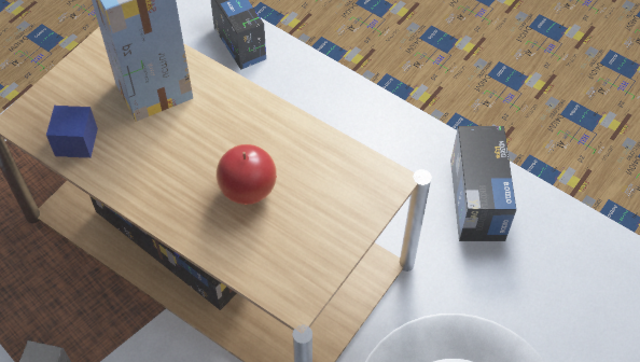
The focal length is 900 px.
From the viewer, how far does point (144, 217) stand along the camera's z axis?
94.2cm

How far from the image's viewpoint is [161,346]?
42.39 inches

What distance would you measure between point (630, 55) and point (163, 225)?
1525 millimetres

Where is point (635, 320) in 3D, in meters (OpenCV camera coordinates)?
(0.379, 0.168, 1.099)

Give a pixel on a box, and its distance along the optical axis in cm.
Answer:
[140,31], 90.4 cm

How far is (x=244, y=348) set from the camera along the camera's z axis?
1068 mm

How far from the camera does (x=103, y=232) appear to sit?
45.40 inches

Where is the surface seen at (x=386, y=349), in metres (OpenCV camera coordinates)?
(0.077, 0.196, 1.059)

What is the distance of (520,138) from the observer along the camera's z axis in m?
1.994

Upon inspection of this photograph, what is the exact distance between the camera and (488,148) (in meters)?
1.141

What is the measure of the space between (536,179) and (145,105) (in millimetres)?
532

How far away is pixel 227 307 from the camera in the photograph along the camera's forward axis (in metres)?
1.097

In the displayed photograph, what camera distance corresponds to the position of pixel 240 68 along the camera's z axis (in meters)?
1.307

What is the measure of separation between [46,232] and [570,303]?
665 millimetres
